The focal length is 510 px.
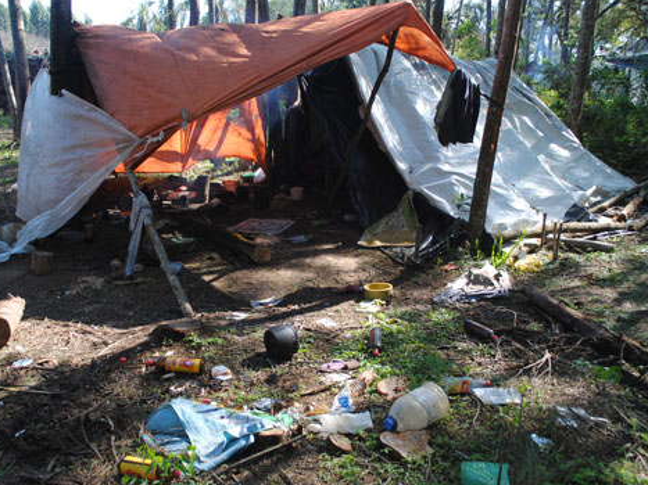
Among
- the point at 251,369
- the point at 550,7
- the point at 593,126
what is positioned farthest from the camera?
the point at 550,7

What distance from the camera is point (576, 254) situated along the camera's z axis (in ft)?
16.6

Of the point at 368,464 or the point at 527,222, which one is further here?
the point at 527,222

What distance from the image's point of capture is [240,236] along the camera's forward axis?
5651mm

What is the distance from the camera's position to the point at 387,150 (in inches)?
227

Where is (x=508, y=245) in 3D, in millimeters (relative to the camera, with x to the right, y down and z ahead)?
(1829, 34, 5091)

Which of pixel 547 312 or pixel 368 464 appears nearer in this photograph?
pixel 368 464

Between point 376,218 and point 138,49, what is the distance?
10.3 ft

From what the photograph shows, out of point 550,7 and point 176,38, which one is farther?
point 550,7

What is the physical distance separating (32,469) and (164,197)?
239 inches

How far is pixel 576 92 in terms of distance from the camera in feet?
24.9

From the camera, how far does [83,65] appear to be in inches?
188

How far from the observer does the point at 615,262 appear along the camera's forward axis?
15.7 feet

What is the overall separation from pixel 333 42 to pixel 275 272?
7.41 feet

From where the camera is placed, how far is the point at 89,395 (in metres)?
2.73

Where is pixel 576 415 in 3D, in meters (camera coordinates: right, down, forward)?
(1.23, 0.84, 2.52)

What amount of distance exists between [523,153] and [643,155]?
2588 millimetres

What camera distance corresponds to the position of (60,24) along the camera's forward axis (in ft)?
15.4

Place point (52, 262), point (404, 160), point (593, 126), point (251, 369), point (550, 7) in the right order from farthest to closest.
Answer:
1. point (550, 7)
2. point (593, 126)
3. point (404, 160)
4. point (52, 262)
5. point (251, 369)

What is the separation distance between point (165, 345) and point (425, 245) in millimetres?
2770

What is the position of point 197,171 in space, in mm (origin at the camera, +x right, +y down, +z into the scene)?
(-2635, -1489, 10490)

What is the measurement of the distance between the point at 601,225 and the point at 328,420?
4387 millimetres

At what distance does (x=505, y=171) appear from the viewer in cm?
626
